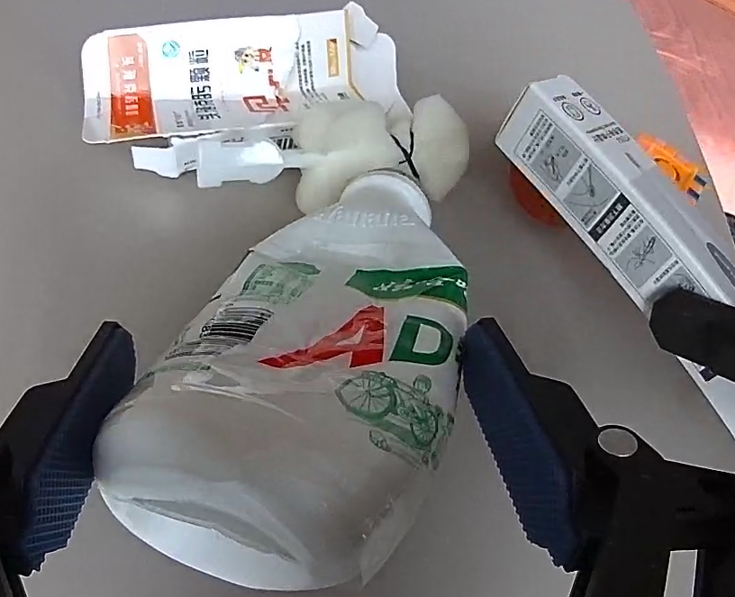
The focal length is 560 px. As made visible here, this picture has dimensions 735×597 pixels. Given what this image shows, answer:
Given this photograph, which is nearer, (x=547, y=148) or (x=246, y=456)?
(x=246, y=456)

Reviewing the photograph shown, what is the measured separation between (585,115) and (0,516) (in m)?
0.177

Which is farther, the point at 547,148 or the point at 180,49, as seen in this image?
the point at 180,49

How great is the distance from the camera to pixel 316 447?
8.3 centimetres

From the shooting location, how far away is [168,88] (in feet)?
0.687

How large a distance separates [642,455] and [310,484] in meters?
0.051

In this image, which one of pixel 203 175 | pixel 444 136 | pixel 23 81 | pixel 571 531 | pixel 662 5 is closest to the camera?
pixel 571 531

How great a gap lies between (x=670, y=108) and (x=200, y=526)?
0.376 m

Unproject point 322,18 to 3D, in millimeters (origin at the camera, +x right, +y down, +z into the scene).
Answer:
(-18, -123, 223)

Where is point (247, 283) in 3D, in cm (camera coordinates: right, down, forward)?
(-2.9, -0.3, 13.2)

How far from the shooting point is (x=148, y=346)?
0.573ft

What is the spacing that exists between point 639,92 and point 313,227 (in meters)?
0.293

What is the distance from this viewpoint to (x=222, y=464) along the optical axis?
7.8cm

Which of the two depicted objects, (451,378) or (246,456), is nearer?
(246,456)

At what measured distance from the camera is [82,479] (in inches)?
3.29

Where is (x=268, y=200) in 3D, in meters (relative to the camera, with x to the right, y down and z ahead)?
(-0.040, -0.040, 0.220)

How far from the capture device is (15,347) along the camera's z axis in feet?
0.534

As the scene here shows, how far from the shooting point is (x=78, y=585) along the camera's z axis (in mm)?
127

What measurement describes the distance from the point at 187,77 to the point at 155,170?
4.6 centimetres

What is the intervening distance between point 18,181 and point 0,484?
18.4 cm

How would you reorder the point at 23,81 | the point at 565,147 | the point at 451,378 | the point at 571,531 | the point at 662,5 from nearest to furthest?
the point at 571,531
the point at 451,378
the point at 565,147
the point at 23,81
the point at 662,5

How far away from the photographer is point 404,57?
0.983 feet

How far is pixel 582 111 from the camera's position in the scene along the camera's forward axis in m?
0.158
